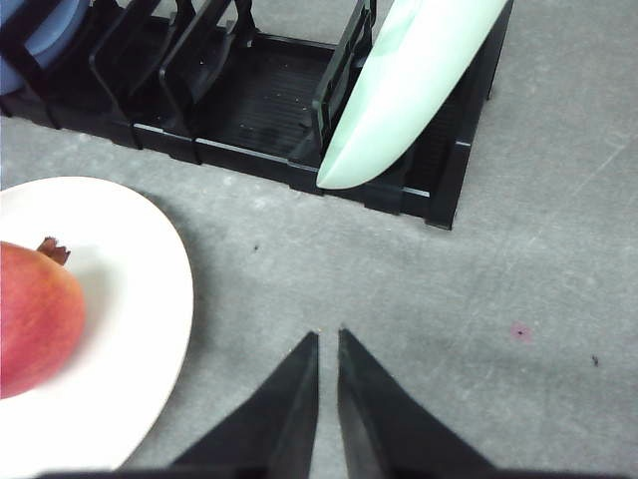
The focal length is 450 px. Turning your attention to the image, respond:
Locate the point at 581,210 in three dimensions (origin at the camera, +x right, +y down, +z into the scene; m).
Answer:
(0.150, -0.017, 0.268)

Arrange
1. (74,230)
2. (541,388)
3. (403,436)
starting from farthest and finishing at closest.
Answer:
1. (74,230)
2. (541,388)
3. (403,436)

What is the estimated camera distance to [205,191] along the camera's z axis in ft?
1.00

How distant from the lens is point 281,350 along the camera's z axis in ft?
0.82

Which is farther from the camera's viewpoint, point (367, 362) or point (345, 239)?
point (345, 239)

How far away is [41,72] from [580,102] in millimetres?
371

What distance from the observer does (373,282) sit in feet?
0.86

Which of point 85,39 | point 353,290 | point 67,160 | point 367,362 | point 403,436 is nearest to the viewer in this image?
point 403,436

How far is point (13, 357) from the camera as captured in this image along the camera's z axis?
0.21 metres

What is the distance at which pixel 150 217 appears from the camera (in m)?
0.27

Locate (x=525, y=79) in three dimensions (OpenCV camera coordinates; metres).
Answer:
(0.139, -0.111, 0.317)

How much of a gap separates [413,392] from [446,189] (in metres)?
0.11

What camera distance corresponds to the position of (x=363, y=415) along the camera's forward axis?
8.2 cm

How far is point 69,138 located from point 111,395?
0.20 m

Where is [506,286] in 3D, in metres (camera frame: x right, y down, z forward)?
(0.100, 0.027, 0.252)

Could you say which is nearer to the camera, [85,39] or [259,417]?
[259,417]

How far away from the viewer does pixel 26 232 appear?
294 mm

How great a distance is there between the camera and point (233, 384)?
245 mm

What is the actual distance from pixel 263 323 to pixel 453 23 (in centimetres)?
18.1

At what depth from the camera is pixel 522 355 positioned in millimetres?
235

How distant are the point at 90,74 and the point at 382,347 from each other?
298 mm

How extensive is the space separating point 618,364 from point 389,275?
0.12 m

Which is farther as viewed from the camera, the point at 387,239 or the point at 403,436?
the point at 387,239
